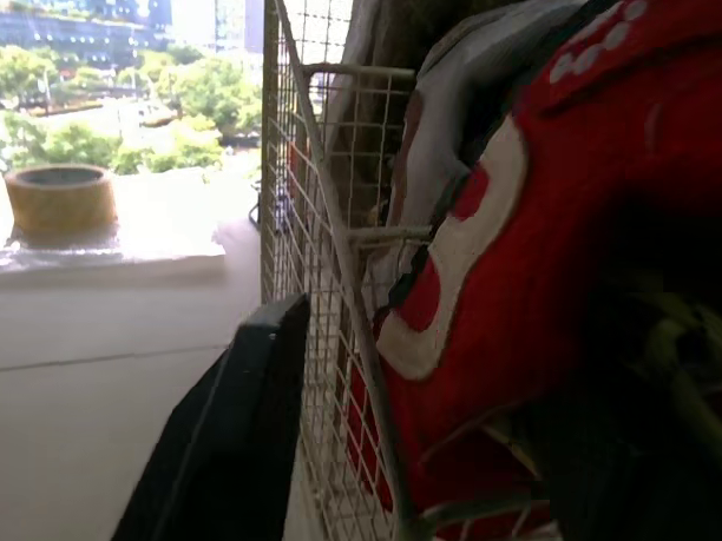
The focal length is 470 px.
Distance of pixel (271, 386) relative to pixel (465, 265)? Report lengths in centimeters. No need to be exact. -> 3 cm
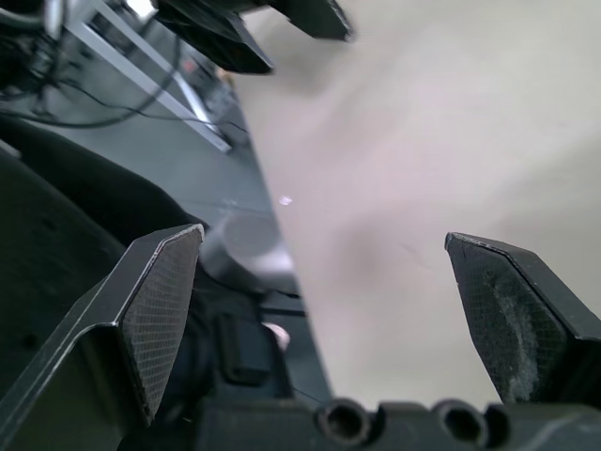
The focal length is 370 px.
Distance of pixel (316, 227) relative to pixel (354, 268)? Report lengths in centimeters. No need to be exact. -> 3 cm
